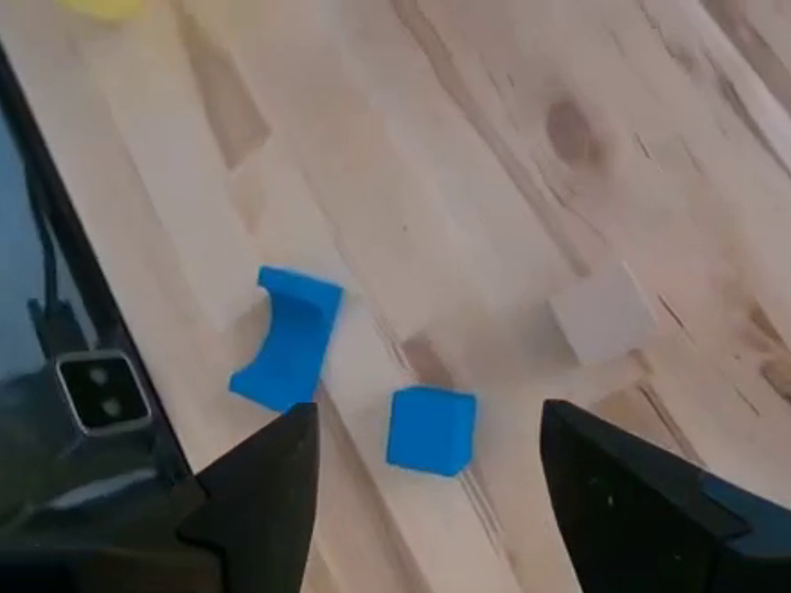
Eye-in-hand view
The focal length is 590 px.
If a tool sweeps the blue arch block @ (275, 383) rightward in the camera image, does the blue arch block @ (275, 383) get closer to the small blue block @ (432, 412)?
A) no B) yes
B
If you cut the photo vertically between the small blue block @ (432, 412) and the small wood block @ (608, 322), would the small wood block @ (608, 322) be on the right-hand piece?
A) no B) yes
B
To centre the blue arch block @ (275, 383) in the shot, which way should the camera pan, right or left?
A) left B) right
A
